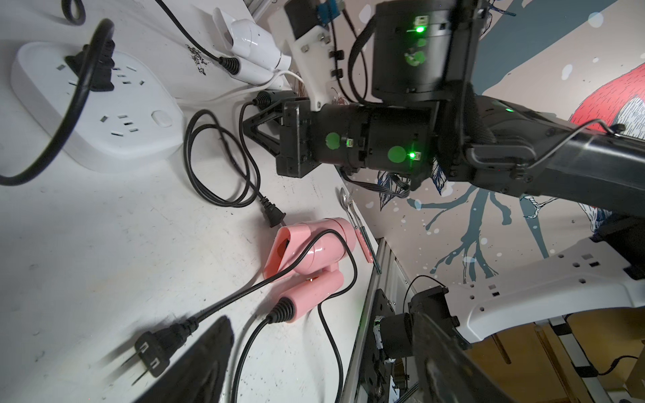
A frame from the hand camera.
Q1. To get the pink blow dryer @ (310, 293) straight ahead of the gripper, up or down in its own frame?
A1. Move down.

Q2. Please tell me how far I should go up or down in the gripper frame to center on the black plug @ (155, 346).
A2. Go 0.068 meters down.

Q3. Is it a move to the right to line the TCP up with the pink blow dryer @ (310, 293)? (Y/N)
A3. N

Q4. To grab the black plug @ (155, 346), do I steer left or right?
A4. Confirmed: left.

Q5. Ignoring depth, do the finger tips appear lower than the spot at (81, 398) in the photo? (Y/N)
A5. N.

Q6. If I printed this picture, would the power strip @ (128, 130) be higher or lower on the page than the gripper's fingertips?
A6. The power strip @ (128, 130) is higher in the picture.

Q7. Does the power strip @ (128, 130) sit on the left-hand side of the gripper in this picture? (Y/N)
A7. Y

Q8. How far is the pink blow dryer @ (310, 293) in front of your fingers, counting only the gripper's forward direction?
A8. 0.142 meters along the approach axis.

